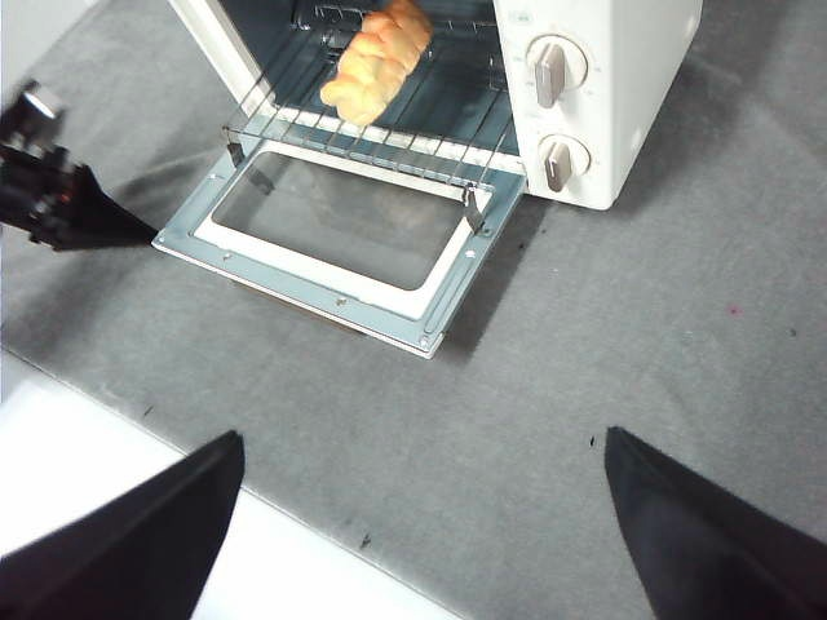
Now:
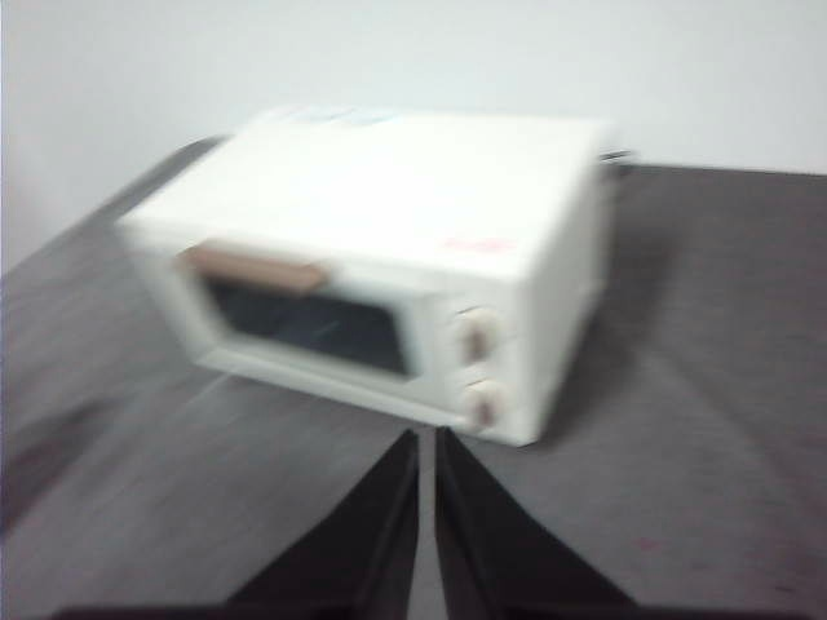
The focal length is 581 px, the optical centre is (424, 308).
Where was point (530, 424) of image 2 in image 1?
[612, 183]
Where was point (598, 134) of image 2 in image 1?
out of view
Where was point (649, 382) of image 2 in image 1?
[754, 141]
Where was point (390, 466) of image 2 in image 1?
on the gripper
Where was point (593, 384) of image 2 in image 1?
[687, 144]
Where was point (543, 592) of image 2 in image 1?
on the gripper
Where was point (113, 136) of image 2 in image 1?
out of view
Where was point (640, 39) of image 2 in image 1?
out of view
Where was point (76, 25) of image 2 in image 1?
out of view
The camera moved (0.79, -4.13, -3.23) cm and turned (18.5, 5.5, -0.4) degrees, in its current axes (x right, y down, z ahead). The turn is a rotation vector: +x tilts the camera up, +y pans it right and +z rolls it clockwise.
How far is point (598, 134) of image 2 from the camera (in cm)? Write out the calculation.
Match in image 1: out of view, so can't triangulate
Depth by eye ~ 47.2 cm
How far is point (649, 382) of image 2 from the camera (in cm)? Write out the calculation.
Match in image 1: (754, 141)
Lens distortion: small
Without the rotation = (754, 141) rotated by (-18.5, -5.5, 0.4) degrees = (674, 338)
Shift in y = 338 - 382 = -44 px
Pixels from centre = 338 - 308 = 30 px
Depth = (focal length * move down - pixels from centre * move ahead) / shift = (581 * (-4.13) - 30 * (-3.23)) / (-44) = (-2399.53 - (-96.9)) / (-44) = -2302.63 / (-44) = 52.3 cm
